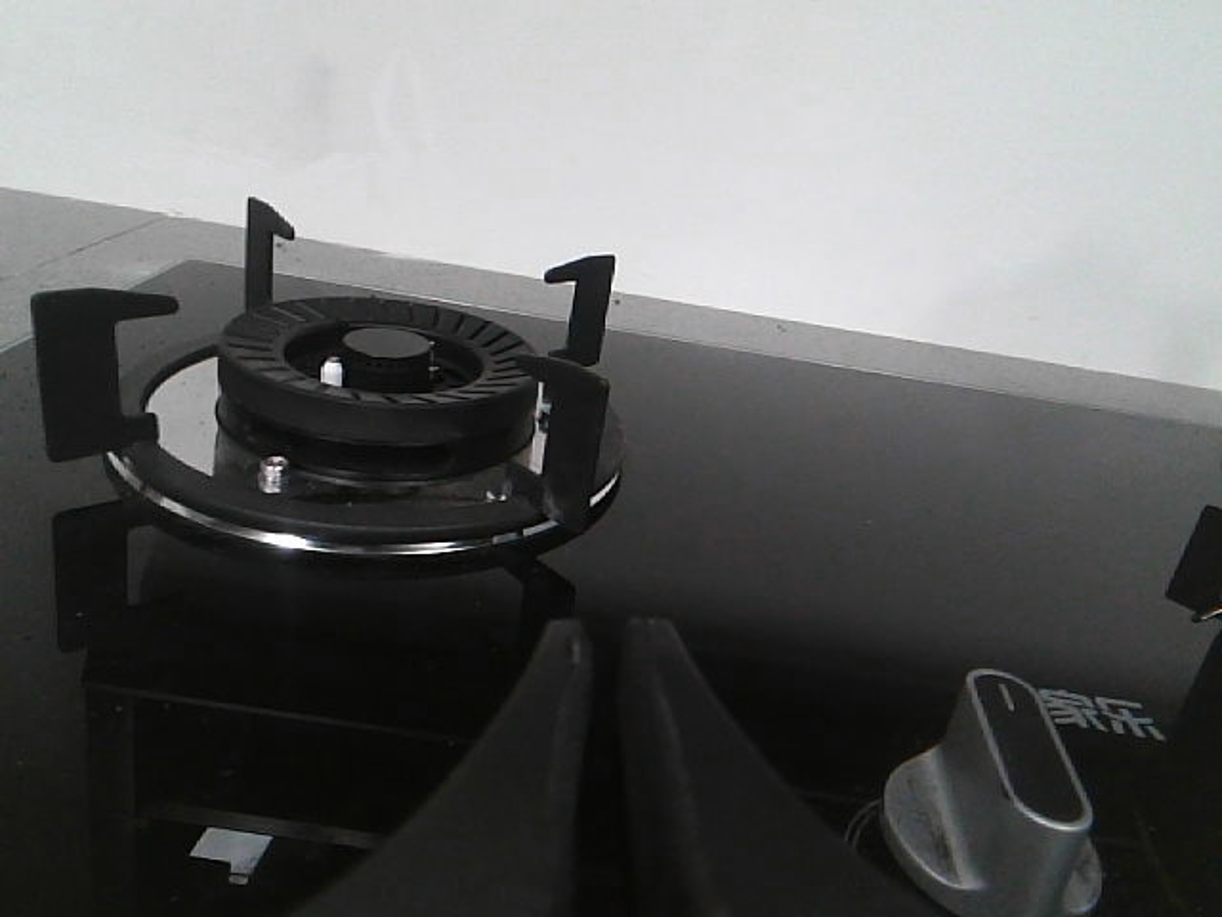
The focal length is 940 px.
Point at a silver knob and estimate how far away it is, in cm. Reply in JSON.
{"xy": [986, 812], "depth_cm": 17.3}
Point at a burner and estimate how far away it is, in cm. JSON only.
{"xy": [340, 425], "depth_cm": 28.6}
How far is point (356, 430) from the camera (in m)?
0.286
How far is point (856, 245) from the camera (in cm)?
57.7
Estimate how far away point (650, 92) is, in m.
0.545
